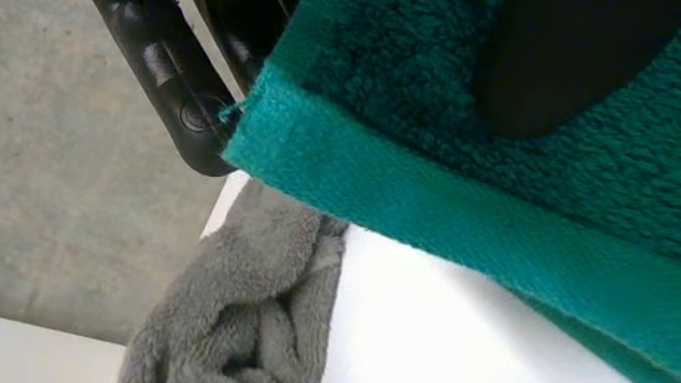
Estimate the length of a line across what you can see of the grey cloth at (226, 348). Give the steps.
Physical span: about 9.7 cm
Endpoints: (131, 345), (325, 353)
Span in the image = sqrt((325 - 131)^2 + (353 - 345)^2) = 194 px
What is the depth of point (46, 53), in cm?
55.8
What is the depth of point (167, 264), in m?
0.657
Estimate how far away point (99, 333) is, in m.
0.647
